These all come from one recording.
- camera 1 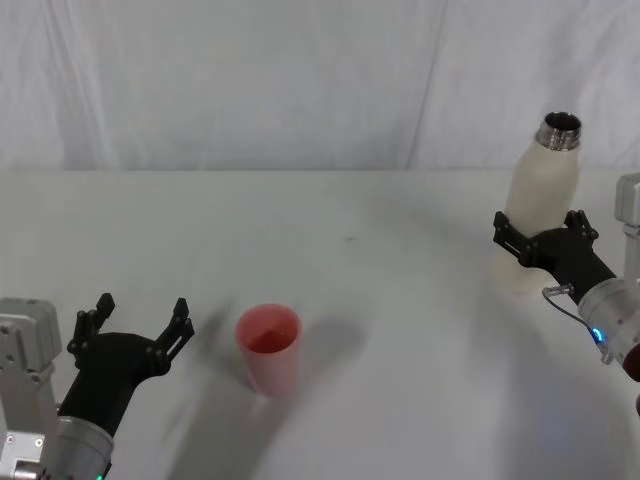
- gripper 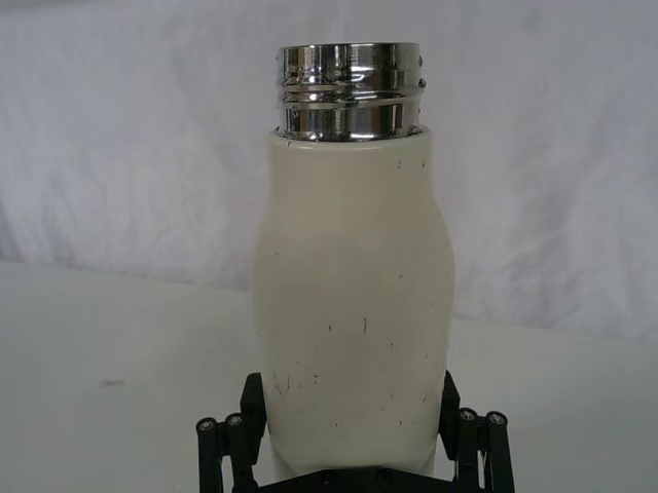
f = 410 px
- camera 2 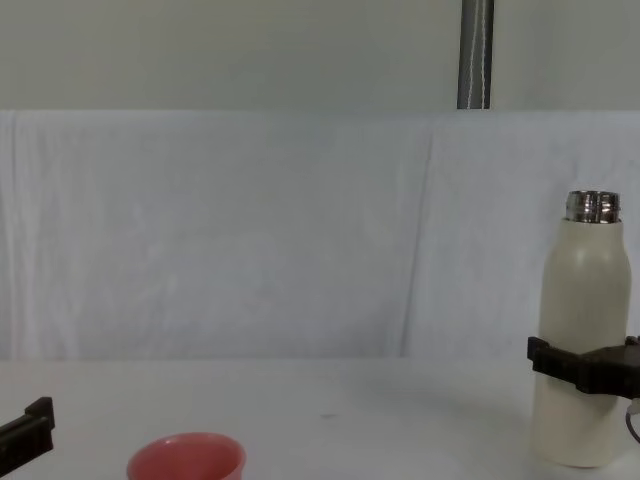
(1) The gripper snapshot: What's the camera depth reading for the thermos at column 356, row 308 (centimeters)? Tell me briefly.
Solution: Approximately 11.4 cm.
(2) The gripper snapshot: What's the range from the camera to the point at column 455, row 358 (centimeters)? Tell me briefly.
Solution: Maybe 34.2 cm.
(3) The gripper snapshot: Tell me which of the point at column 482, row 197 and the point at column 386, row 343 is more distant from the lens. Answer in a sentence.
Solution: The point at column 482, row 197 is further.
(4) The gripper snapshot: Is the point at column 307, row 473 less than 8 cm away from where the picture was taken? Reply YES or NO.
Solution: NO.
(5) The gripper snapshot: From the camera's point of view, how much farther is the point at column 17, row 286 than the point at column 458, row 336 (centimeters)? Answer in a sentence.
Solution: The point at column 17, row 286 is 11.0 cm farther back.
